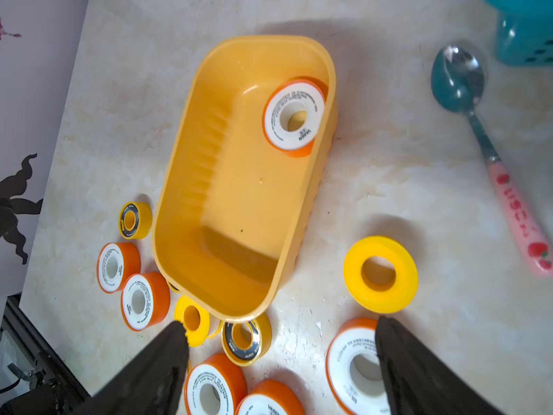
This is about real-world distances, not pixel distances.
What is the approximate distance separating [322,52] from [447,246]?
0.187 meters

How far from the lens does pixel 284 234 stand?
0.263 metres

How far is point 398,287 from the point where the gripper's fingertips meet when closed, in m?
0.132

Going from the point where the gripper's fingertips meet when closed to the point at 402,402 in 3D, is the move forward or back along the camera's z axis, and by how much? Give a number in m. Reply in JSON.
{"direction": "back", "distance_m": 0.020}

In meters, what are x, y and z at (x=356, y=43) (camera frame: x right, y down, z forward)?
(0.086, -0.165, 0.244)

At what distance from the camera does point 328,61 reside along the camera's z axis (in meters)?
0.190

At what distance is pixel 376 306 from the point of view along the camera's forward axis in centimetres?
19.3

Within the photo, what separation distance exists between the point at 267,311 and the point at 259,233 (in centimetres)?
8.2

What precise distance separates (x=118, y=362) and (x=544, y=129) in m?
0.576

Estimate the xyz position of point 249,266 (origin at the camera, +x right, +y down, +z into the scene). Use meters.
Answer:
(-0.032, 0.065, 0.280)

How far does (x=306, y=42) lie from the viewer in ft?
0.663

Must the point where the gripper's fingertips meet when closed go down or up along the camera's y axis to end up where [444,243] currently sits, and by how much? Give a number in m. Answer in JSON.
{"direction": "up", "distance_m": 0.020}

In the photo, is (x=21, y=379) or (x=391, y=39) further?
(x=21, y=379)

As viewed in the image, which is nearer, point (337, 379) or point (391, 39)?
point (337, 379)

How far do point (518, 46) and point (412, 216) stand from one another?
13.1 centimetres

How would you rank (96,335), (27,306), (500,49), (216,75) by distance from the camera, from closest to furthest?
(500,49), (216,75), (96,335), (27,306)

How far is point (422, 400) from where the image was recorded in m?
0.071

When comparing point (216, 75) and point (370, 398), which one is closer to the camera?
point (370, 398)

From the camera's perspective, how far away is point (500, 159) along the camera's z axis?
17.7 cm

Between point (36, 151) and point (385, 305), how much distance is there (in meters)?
0.779

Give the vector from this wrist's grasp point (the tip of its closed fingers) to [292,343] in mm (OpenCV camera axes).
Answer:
(14, 86, 154)

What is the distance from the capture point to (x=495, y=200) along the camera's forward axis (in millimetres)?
182

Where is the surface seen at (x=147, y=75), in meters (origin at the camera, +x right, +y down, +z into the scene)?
(-0.228, -0.217, 0.411)

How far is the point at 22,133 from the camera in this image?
21.10 inches

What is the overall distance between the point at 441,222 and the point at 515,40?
5.01 inches

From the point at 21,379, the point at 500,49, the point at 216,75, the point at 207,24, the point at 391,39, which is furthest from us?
the point at 21,379

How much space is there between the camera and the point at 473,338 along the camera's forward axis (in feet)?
0.599
